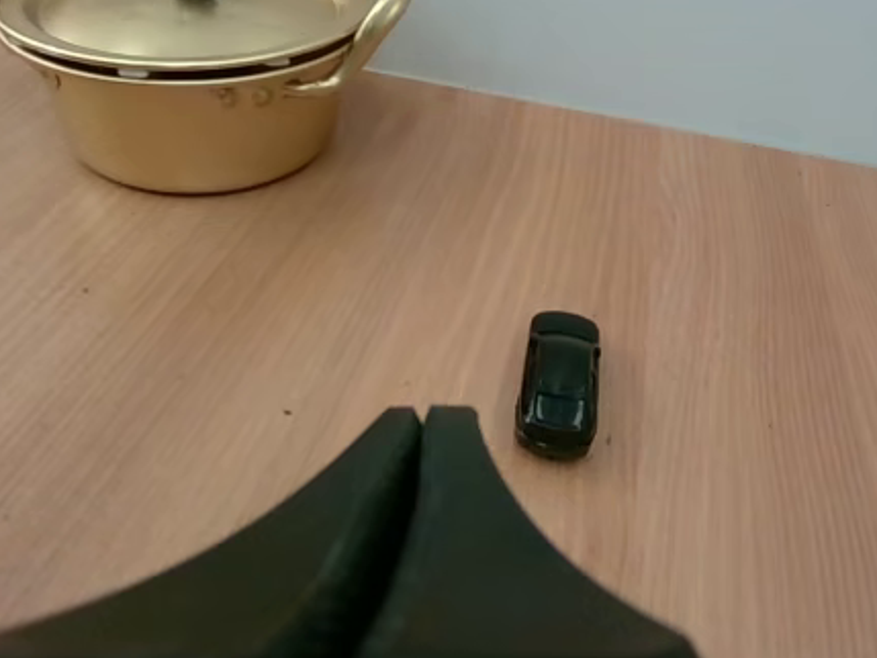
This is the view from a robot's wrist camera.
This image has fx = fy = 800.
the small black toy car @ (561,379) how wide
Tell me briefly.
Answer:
Maybe 2.6 cm.
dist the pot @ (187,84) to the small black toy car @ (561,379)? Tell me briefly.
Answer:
~18.9 cm
